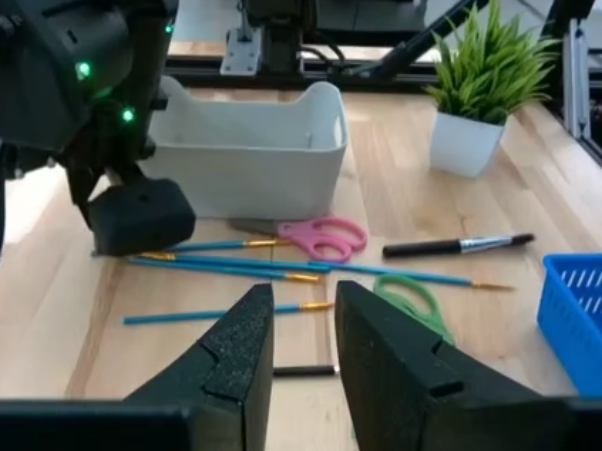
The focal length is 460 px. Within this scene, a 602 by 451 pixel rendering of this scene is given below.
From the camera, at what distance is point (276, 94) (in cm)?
63.8

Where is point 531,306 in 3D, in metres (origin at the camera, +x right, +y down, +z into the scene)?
(0.179, 0.063, 0.375)

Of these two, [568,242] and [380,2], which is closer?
[568,242]

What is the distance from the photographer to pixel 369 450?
0.084 m

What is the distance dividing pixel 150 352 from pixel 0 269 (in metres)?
0.159

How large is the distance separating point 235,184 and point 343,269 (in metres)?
0.118

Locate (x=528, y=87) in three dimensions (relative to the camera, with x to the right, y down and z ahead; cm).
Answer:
(21.0, -12.8, 44.2)

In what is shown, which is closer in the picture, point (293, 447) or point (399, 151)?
point (293, 447)

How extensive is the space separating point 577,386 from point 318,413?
0.570 ft

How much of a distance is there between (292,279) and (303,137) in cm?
20.0

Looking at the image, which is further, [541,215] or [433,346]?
[541,215]

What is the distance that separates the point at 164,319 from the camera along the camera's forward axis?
33.5 cm

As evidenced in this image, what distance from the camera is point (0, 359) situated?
299 mm

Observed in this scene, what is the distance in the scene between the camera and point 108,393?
0.948 ft

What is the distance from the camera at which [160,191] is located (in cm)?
30.3

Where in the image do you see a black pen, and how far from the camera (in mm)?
(458, 246), 411 mm

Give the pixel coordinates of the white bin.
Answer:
(252, 147)

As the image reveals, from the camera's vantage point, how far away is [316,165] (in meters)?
0.384

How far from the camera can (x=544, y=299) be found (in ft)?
1.119
